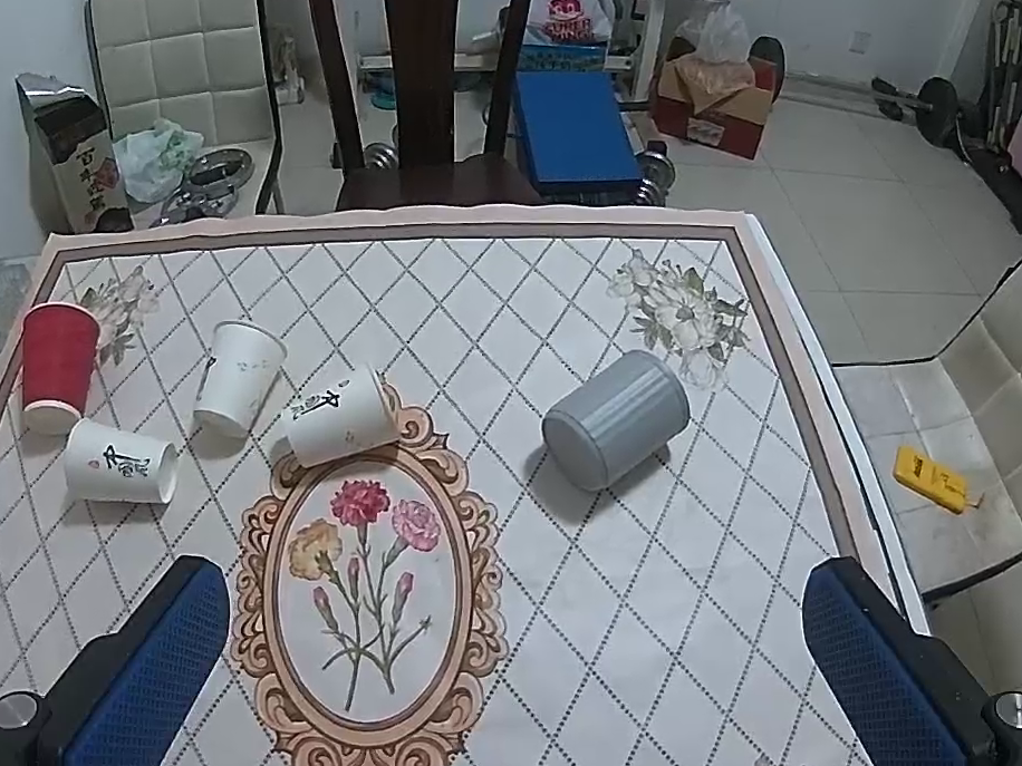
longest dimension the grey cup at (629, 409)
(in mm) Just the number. 118
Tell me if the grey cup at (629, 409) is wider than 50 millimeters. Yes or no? yes
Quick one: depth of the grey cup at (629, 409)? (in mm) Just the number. 536
